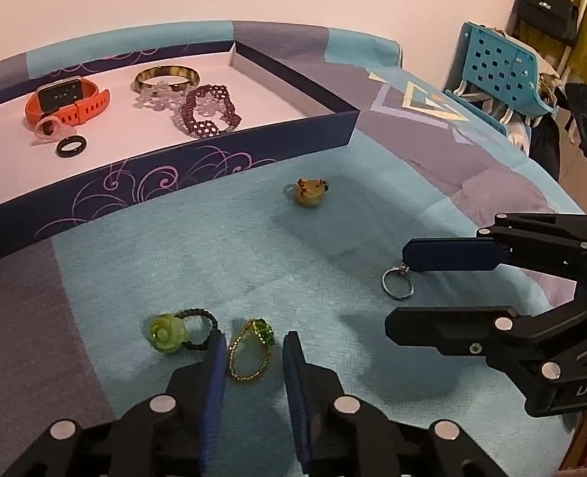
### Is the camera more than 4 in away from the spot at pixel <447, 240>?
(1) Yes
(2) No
1

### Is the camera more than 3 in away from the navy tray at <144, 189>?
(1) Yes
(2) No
1

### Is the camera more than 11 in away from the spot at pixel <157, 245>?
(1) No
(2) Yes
1

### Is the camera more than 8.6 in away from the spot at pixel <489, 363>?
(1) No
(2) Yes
1

